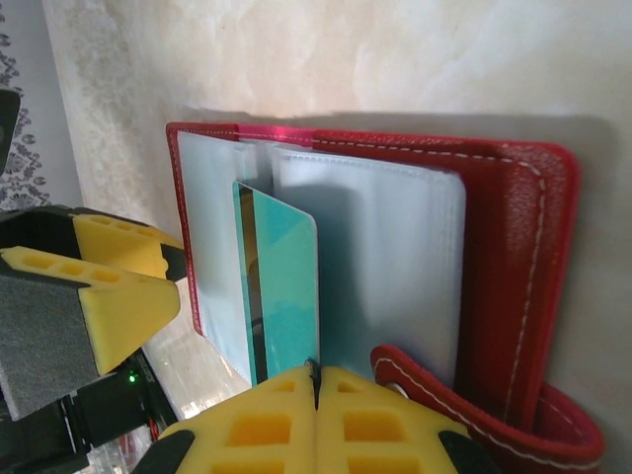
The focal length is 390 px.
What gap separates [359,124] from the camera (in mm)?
90

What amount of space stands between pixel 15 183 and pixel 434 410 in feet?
2.059

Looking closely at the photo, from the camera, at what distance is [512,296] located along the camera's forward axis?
66 mm

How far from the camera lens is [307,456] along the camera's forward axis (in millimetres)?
56

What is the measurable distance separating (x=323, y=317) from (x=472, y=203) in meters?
0.051

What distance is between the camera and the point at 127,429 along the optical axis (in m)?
0.387

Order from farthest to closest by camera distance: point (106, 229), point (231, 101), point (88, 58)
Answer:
point (88, 58) > point (106, 229) > point (231, 101)

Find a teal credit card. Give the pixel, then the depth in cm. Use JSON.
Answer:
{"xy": [286, 286], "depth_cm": 10.5}

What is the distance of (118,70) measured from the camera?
24.0cm

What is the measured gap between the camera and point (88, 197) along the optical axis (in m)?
0.479

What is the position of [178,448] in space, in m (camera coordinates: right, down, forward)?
(-0.021, 0.031, 0.058)

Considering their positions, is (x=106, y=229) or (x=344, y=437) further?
(x=106, y=229)

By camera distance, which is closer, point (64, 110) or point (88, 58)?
point (88, 58)

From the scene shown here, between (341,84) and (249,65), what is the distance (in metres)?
0.043

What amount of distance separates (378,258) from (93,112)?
1.140 feet

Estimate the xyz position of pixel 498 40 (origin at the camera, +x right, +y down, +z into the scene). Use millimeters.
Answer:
(29, -32, 62)

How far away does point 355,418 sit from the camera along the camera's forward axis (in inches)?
2.74

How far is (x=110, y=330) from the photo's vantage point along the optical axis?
0.140 m
